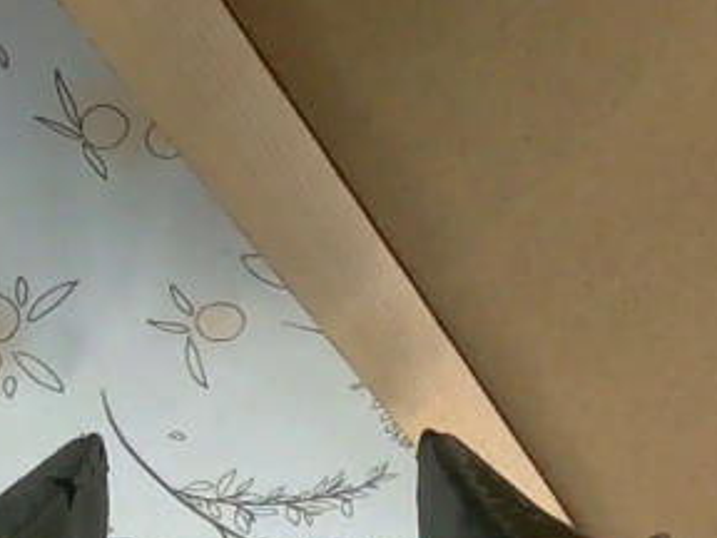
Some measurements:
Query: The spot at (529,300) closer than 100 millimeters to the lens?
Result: nope
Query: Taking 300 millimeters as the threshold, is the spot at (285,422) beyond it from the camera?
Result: nope
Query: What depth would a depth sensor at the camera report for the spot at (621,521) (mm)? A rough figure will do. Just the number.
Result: 221
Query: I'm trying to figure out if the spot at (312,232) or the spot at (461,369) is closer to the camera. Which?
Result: spot at (312,232)
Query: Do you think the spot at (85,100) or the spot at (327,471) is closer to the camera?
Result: spot at (85,100)
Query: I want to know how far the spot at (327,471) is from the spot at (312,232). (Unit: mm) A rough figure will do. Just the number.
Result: 61
